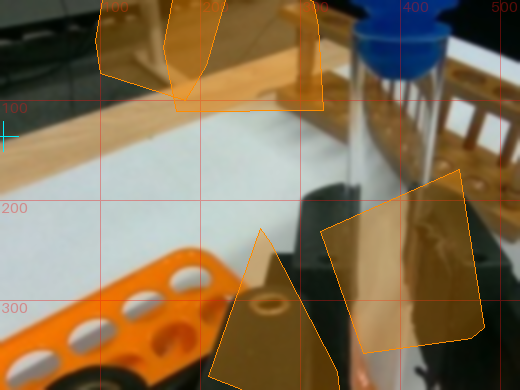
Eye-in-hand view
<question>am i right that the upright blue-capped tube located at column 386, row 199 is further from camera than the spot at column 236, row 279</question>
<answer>no</answer>
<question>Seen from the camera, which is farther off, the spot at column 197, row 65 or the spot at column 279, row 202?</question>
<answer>spot at column 197, row 65</answer>
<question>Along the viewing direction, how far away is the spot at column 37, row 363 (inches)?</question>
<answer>9.8</answer>
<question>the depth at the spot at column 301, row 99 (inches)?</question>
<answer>16.9</answer>
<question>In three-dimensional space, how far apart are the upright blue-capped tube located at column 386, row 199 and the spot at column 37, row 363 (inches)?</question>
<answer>9.0</answer>
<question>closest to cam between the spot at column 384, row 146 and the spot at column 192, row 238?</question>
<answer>spot at column 384, row 146</answer>
